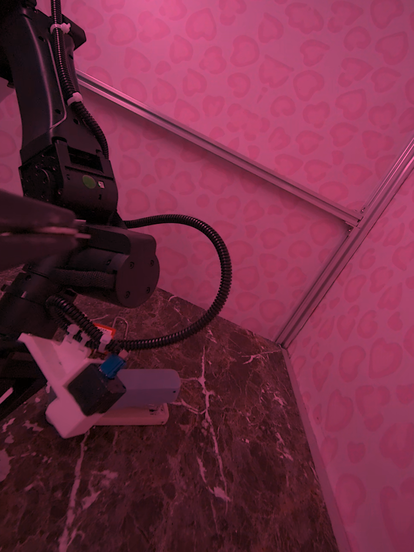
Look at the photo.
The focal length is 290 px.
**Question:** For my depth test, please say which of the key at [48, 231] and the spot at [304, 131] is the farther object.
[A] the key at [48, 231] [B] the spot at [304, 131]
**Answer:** [B]

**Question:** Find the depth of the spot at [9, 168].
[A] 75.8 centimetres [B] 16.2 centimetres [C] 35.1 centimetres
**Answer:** [A]

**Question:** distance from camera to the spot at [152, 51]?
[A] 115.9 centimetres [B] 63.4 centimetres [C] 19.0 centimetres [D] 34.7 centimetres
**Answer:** [B]

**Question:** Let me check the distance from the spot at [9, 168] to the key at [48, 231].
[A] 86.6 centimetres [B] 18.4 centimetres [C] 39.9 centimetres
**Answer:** [A]

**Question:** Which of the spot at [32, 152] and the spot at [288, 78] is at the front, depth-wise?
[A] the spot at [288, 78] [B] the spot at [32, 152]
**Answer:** [B]

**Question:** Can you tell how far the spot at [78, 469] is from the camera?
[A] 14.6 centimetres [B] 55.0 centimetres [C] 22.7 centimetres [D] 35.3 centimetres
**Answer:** [D]

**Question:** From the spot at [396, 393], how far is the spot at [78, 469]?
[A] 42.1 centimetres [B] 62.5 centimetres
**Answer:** [A]

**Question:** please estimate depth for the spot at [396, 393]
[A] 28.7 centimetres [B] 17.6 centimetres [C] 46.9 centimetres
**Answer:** [C]

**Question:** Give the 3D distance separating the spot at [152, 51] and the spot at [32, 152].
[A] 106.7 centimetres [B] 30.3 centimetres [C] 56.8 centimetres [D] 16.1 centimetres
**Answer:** [C]

